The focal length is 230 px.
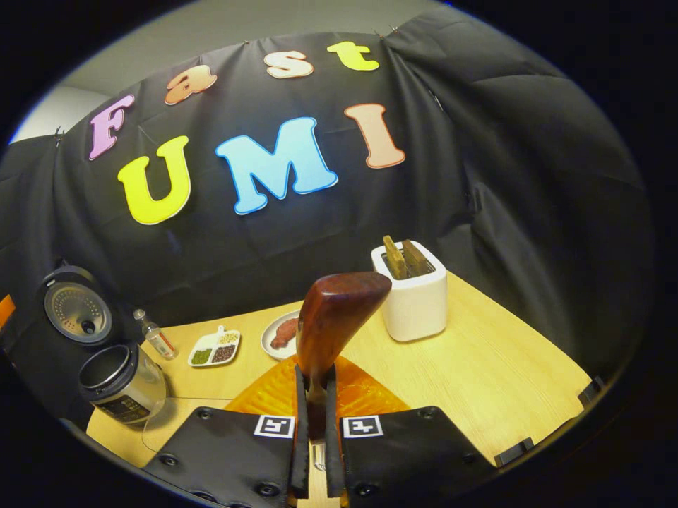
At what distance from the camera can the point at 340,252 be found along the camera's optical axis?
0.84 m

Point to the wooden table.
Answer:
(498,375)

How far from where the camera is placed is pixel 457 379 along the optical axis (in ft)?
0.89

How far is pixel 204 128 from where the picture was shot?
610 mm

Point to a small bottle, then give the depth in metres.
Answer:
(156, 337), 0.433 metres

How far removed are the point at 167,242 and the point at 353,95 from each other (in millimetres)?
1001

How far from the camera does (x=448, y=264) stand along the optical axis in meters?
0.92

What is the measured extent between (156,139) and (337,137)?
72.5 cm

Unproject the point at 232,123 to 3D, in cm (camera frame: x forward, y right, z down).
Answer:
(64.1, -38.2, -56.1)

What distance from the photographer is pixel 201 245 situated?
71.4cm

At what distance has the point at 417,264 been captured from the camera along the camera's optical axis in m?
0.38

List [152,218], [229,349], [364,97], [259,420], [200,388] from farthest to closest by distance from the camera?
[364,97] > [152,218] > [229,349] > [200,388] > [259,420]

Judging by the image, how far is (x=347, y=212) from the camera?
81.7 cm

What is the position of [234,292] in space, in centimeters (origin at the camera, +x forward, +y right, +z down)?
(78.5, -39.2, 16.6)

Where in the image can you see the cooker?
(121, 384)

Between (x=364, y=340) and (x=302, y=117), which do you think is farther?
(x=302, y=117)

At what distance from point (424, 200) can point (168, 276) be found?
1.09 m

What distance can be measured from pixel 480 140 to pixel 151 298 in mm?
1523

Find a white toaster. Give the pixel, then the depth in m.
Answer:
[414,300], 0.360 m

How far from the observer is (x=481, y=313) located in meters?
0.40

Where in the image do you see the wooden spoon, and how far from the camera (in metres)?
(335, 317), 0.081 metres

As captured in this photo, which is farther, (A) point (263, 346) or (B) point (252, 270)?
(B) point (252, 270)
